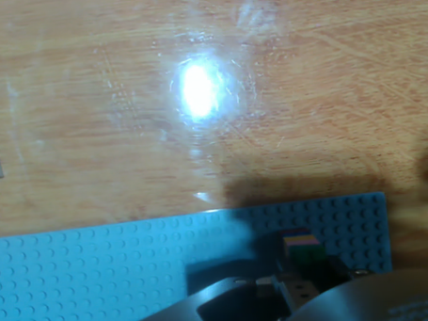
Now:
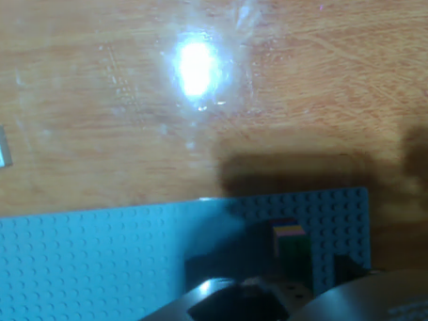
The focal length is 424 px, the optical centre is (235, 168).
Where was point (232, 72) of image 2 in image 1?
[234, 74]
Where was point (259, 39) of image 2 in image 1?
[261, 37]
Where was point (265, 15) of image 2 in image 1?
[267, 12]
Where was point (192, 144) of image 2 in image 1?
[193, 150]
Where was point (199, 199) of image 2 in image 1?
[204, 211]
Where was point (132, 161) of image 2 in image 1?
[129, 170]
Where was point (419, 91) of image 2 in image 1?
out of view
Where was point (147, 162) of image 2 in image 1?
[145, 170]
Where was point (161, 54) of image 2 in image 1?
[158, 55]
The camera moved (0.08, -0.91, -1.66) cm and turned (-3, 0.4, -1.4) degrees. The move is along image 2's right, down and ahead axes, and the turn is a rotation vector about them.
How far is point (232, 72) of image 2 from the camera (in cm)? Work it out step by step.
In image 1: (234, 74)
Lens distortion: small
Corrected for the turn = (234, 74) rotated by (3, -0.4, 1.4) degrees = (234, 50)
Parallax in y = 50 − 72 = -22 px
Pixels from centre = 50 − 168 = -118 px
Depth = (focal length × move down − pixels from centre × move ahead) ÷ parallax = (424 × (-0.91) − (-118) × (-1.66)) ÷ (-22) = (-385.84 − 195.88) ÷ (-22) = -581.72 ÷ (-22) = 26.4 cm
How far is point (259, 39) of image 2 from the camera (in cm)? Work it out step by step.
In image 1: (261, 37)
Lens distortion: small
Corrected for the turn = (261, 37) rotated by (3, -0.4, 1.4) degrees = (262, 13)
Parallax in y = 13 − 39 = -26 px
Pixels from centre = 13 − 168 = -155 px
Depth = (focal length × move down − pixels from centre × move ahead) ÷ parallax = (424 × (-0.91) − (-155) × (-1.66)) ÷ (-26) = (-385.84 − 257.3) ÷ (-26) = -643.14 ÷ (-26) = 24.7 cm
